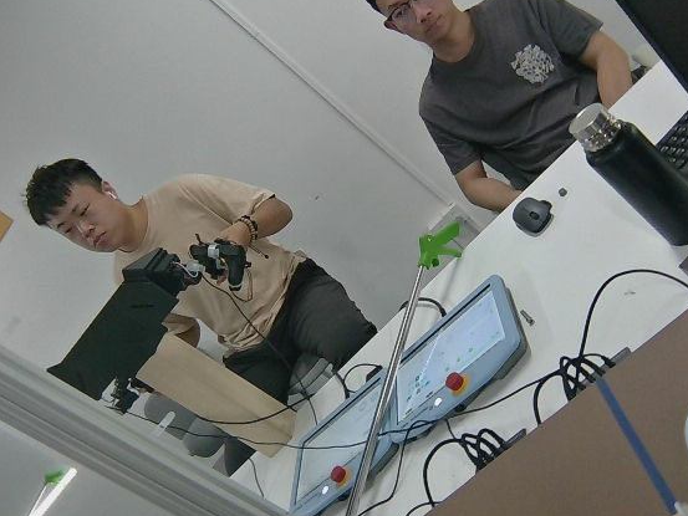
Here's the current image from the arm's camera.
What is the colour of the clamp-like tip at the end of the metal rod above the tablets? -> Bright green
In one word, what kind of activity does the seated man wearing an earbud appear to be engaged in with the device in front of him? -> Assembly
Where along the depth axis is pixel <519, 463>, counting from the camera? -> 62 cm
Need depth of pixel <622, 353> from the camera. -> 70 cm
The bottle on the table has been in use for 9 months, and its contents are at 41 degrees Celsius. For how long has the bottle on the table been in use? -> 9 months
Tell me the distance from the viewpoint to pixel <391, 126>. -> 240 cm
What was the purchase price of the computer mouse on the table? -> The photo cannot show this
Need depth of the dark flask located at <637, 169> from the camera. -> 70 cm
